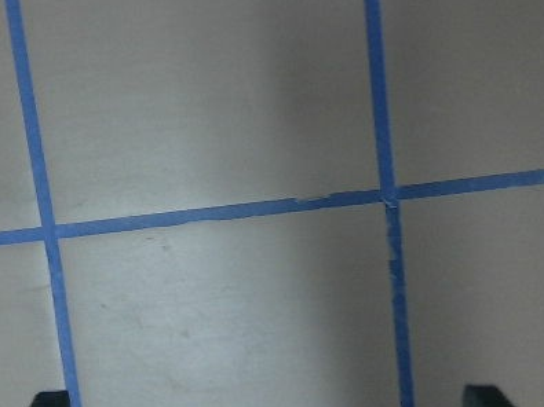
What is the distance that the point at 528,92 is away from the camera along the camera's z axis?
17.34 inches

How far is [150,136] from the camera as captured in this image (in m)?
0.436

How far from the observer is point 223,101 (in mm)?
433

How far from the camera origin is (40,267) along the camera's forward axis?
450mm

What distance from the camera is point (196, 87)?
430 mm

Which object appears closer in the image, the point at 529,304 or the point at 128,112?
the point at 128,112

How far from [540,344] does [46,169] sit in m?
0.369

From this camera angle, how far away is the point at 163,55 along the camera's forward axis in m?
0.426

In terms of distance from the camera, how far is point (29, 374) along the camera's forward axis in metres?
0.464

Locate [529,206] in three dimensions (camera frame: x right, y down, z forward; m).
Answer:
(0.175, 0.002, 0.455)

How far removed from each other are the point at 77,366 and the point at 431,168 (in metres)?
0.290

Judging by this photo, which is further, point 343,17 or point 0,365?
point 0,365

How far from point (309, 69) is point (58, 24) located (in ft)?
0.568

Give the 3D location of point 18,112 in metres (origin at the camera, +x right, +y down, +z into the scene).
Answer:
(-0.176, -0.064, 0.429)

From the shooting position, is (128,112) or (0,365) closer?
(128,112)

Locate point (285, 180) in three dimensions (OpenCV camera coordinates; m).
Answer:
(0.009, -0.016, 0.445)

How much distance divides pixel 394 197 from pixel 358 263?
5.3 centimetres

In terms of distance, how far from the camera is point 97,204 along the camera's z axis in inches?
17.44

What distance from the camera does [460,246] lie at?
458 mm

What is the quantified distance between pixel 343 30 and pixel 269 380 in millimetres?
253

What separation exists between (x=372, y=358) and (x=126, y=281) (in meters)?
0.185
